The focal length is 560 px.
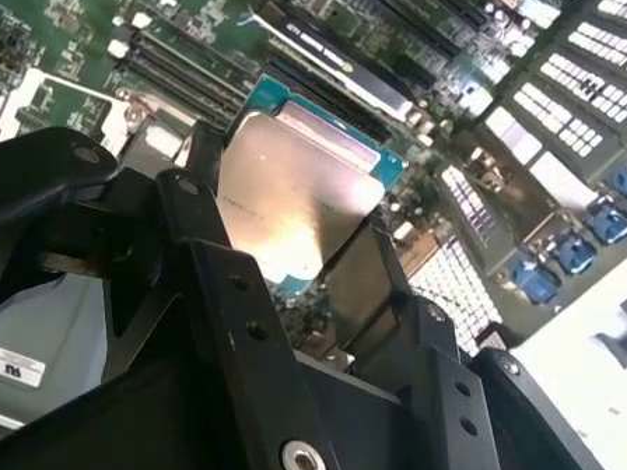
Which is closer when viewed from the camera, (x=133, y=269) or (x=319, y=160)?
(x=133, y=269)

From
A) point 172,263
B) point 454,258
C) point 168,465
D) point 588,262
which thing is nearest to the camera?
point 168,465

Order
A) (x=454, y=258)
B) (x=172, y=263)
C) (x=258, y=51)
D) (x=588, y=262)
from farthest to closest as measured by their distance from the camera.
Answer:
(x=454, y=258)
(x=258, y=51)
(x=588, y=262)
(x=172, y=263)

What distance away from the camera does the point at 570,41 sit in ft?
1.025

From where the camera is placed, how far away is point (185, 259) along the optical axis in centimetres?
9.0

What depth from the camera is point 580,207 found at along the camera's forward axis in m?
0.262

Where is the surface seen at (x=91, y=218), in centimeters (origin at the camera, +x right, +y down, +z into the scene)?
(-4.1, -0.3, 9.8)

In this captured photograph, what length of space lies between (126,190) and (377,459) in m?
0.068

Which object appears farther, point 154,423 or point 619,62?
point 619,62

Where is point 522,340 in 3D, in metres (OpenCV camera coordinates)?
(0.094, 0.047, 0.259)

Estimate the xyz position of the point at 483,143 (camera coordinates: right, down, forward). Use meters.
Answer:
(0.100, -0.055, 0.336)

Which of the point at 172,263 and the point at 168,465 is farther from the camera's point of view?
the point at 172,263

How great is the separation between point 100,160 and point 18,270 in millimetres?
25

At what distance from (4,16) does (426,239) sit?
0.287 m

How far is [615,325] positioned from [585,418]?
13.2 cm

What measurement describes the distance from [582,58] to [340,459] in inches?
11.43

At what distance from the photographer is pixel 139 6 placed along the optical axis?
29.7 cm

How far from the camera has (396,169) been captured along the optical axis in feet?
0.471

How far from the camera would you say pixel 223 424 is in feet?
0.219

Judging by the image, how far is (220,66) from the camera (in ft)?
1.043

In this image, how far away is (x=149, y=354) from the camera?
9.0cm

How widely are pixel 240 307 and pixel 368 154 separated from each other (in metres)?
0.071

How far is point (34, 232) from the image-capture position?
89mm
